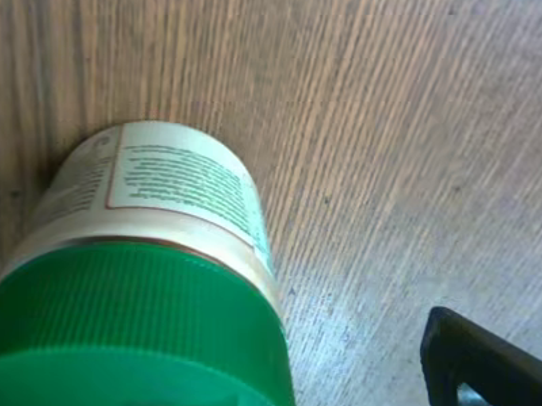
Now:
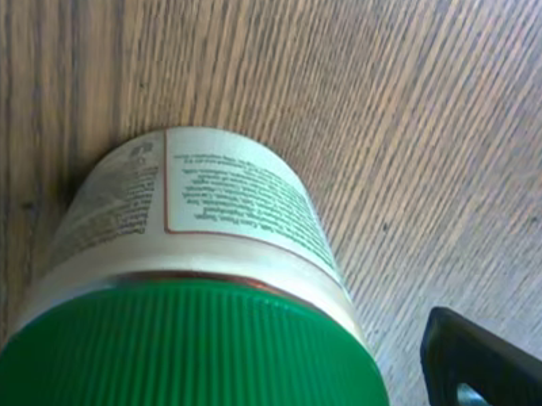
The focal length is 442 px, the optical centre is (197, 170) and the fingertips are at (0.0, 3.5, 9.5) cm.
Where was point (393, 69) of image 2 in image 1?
[316, 64]
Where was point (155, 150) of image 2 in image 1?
[110, 143]
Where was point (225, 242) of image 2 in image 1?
[150, 214]
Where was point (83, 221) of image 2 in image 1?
[48, 203]
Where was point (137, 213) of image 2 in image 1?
[87, 194]
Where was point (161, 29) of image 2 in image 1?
[114, 39]
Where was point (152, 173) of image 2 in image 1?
[105, 162]
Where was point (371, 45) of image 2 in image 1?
[295, 45]
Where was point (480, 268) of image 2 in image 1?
[415, 234]
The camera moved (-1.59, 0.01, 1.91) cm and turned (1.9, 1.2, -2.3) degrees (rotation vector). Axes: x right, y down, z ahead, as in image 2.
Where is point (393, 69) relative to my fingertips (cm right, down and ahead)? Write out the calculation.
Same point in image 1: (316, 64)
Lens distortion: small
Corrected for the turn = (316, 64) rotated by (-1.9, -1.2, 2.3) degrees = (309, 85)
Parallax in x = 309 - 393 = -84 px
Pixels from centre = 309 - 197 = 112 px
Depth = (focal length * move right - pixels from centre * move ahead) / parallax = (442 * (-1.59) - 112 * 1.91) / (-84) = (-702.78 - 213.92) / (-84) = -916.7 / (-84) = 10.9 cm
Right of the camera = (x - centre x) * depth / focal length = (393 - 197) * 10.9 / 442 = 4.8 cm
Down from the camera = (y - centre y) * depth / focal length = (69 - 170) * 10.9 / 442 = -2.5 cm
Offset = (right, down, depth) - fingertips = (4.8, -2.5, 10.9) - (0.0, 3.5, 9.5) = (4.8, -6.0, 1.4) cm
Would the fingertips close on that exact spot? no
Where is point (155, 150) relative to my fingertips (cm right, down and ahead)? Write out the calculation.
Same point in image 1: (110, 143)
Lens distortion: small
Corrected for the turn = (110, 143) rotated by (-1.9, -1.2, 2.3) degrees = (101, 154)
Parallax in x = 101 - 155 = -54 px
Pixels from centre = 101 - 197 = -96 px
Depth = (focal length * move right - pixels from centre * move ahead) / parallax = (442 * (-1.59) - (-96) * 1.91) / (-54) = (-702.78 - (-183.36)) / (-54) = -519.42 / (-54) = 9.6 cm
Right of the camera = (x - centre x) * depth / focal length = (155 - 197) * 9.6 / 442 = -0.9 cm
Down from the camera = (y - centre y) * depth / focal length = (150 - 170) * 9.6 / 442 = -0.4 cm
Offset = (right, down, depth) - fingertips = (-0.9, -0.4, 9.6) - (0.0, 3.5, 9.5) = (-0.9, -3.9, 0.1) cm
Would the fingertips close on that exact spot? no
